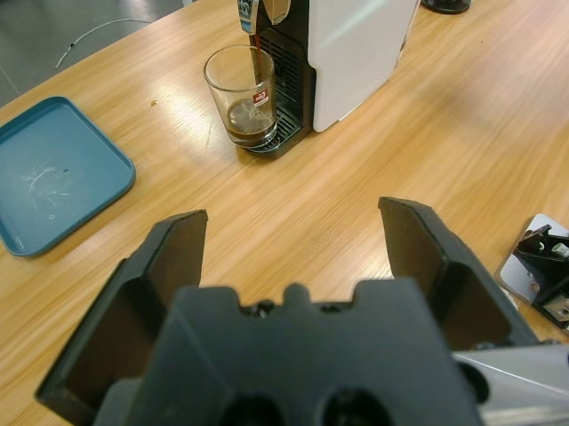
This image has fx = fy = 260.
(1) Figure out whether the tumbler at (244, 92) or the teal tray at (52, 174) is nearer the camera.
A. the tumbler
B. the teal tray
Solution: A
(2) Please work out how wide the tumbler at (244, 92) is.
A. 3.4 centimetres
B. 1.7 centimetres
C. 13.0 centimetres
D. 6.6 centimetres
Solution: D
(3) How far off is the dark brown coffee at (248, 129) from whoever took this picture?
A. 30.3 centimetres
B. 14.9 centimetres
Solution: A
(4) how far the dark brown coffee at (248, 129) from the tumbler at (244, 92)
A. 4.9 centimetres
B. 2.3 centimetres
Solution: A
